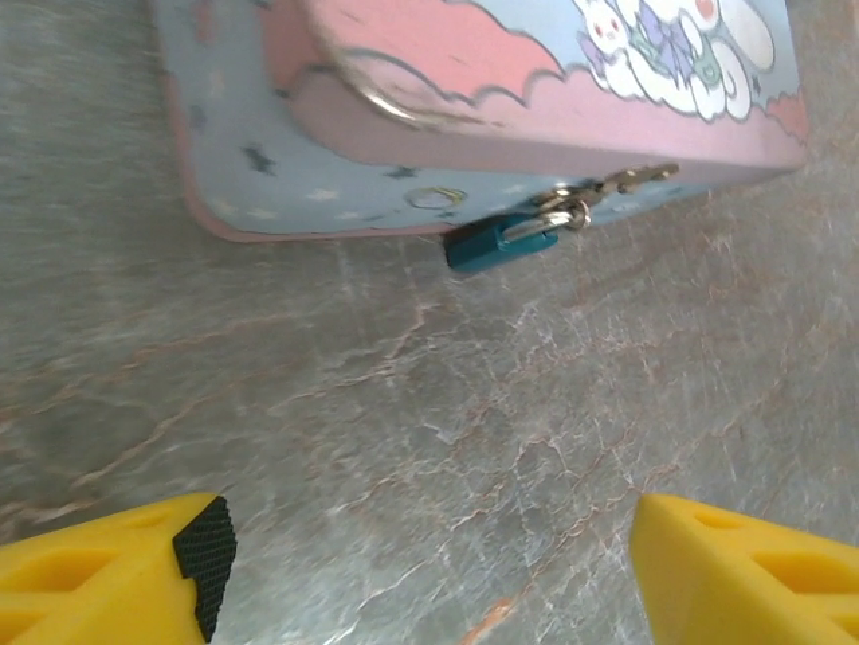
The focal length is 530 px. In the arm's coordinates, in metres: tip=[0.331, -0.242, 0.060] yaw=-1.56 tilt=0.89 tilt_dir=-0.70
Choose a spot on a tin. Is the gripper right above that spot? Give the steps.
Tin: pixel (537, 81)
Going straight down, the gripper lands at: (308, 491)
Gap right in the picture ≈ 0.002 m
Gap up in the picture ≈ 0.071 m
Picture right, in the arm's axes = (cos(yaw), sin(yaw)) = (cos(-1.56), sin(-1.56)) = (0.011, -1.000)
Picture up, in the arm's axes = (-sin(yaw), cos(yaw)) = (1.000, 0.011)
Move = gap right * picture right + gap up * picture up = 0.002 * (0.011, -1.000) + 0.071 * (1.000, 0.011) = (0.071, -0.001) m
New position = tip + move = (0.331, -0.242) + (0.071, -0.001) = (0.402, -0.243) m
Distance to move = sqrt(0.071^2 + (-0.001)^2) = 0.071 m
Lined up (within 0.02 m)? 0.071 >= 0.02, so no
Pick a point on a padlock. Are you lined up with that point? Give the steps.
Padlock: pixel (497, 242)
Going straight down, the gripper lands at: (308, 491)
Gap right in the picture ≈ 0.043 m
Gap up in the picture ≈ 0.066 m
Picture right, in the arm's axes = (cos(yaw), sin(yaw)) = (cos(-1.56), sin(-1.56)) = (0.011, -1.000)
Picture up, in the arm's axes = (-sin(yaw), cos(yaw)) = (1.000, 0.011)
Move = gap right * picture right + gap up * picture up = 0.043 * (0.011, -1.000) + 0.066 * (1.000, 0.011) = (0.066, -0.042) m
New position = tip + move = (0.331, -0.242) + (0.066, -0.042) = (0.397, -0.284) m
Distance to move = sqrt(0.066^2 + (-0.042)^2) = 0.078 m
Lined up (within 0.02 m)? 0.078 >= 0.02, so no
